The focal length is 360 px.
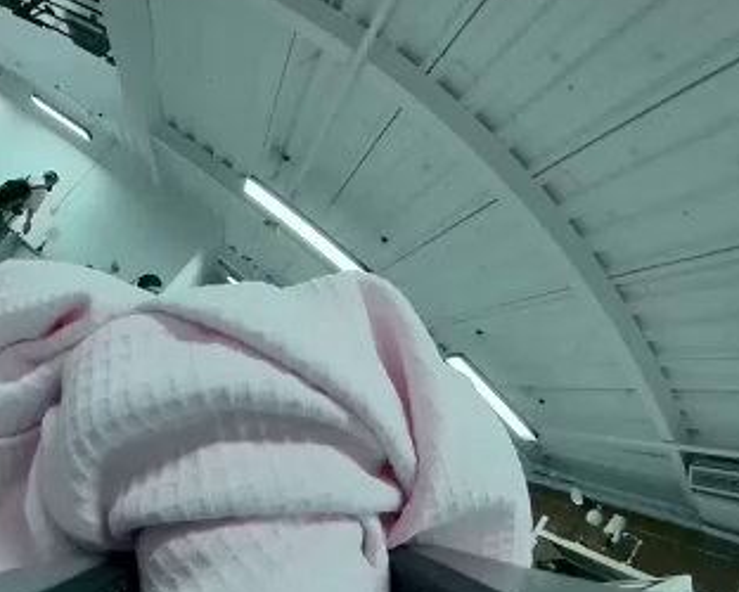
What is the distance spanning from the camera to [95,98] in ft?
10.39

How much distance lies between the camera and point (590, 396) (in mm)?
2753

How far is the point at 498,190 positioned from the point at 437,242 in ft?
2.77

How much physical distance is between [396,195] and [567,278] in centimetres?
115.4

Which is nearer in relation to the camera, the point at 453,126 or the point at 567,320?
the point at 453,126

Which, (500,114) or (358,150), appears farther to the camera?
(358,150)

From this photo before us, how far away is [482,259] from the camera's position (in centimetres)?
247.1

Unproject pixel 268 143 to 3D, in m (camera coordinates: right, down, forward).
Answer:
(-0.712, -1.194, 2.652)

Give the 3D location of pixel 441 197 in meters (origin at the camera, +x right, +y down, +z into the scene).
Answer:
(0.446, -0.598, 2.279)

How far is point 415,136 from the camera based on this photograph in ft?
6.61

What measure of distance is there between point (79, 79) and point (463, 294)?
14.851ft

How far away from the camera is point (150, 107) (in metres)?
2.71

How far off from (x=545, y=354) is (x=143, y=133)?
13.126 ft

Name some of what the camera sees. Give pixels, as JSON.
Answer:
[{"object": "cloth", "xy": [247, 484]}]

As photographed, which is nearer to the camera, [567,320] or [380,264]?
[567,320]

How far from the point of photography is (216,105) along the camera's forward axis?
8.356 feet

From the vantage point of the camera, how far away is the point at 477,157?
171.8 cm

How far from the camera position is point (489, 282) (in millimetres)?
2608
